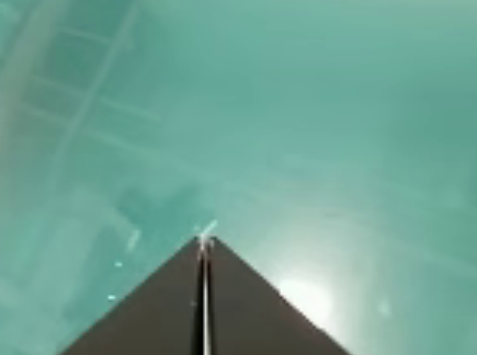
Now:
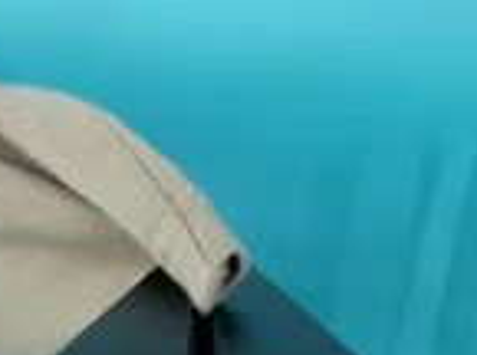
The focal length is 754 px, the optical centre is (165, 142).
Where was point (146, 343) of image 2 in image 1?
on the gripper
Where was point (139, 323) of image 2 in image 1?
on the gripper
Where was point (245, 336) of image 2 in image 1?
on the gripper
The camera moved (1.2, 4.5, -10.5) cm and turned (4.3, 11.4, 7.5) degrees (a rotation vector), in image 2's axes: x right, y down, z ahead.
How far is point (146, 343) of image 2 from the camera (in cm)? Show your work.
Match in image 1: it moves with the camera, so can't triangulate
Depth ≈ 11.5 cm
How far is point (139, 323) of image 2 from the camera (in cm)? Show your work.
Match in image 1: it moves with the camera, so can't triangulate
Depth ≈ 12.2 cm
